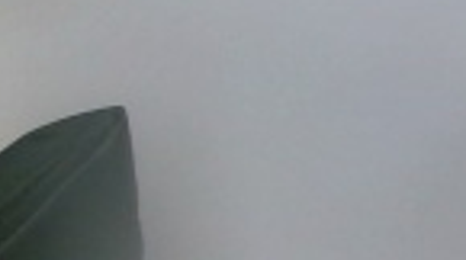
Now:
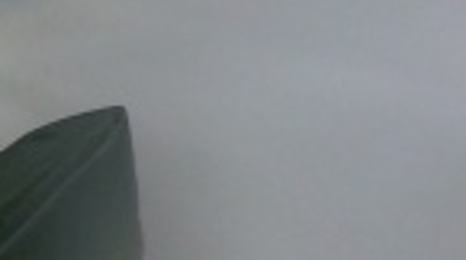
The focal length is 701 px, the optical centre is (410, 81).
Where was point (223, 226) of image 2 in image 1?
[214, 212]
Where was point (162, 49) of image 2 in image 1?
[146, 32]
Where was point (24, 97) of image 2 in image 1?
[5, 83]
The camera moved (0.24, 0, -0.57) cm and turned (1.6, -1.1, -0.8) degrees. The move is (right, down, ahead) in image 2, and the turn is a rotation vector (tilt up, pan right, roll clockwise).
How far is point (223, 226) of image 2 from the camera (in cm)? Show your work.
Same point in image 1: (214, 212)
Lens distortion: small
Corrected for the turn = (214, 212) rotated by (-1.6, 1.1, 0.8) degrees = (225, 229)
Parallax in y = 229 - 226 = 3 px, too small to triangulate
Depth by eye ~ 25.3 cm
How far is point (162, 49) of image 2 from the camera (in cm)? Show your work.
Same point in image 1: (146, 32)
Lens distortion: small
Corrected for the turn = (146, 32) rotated by (-1.6, 1.1, 0.8) degrees = (162, 48)
Parallax in y = 48 - 49 = -1 px, too small to triangulate
Depth by eye ~ 38.5 cm
